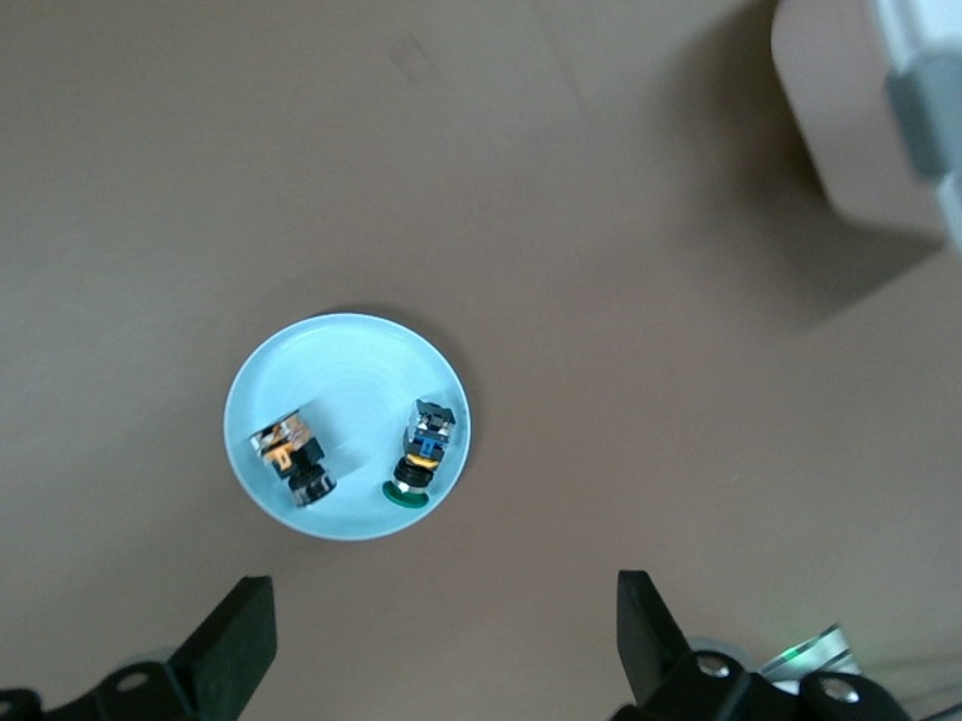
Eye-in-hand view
Could you work out how far sideways the hand has to go to line up with the light blue plate located at x=355, y=371? In cm, please. Use signs: + is right.
-9.2
How much reach is still needed along the approach axis to get level with the light blue plate located at x=355, y=371? In cm, please.
29.4
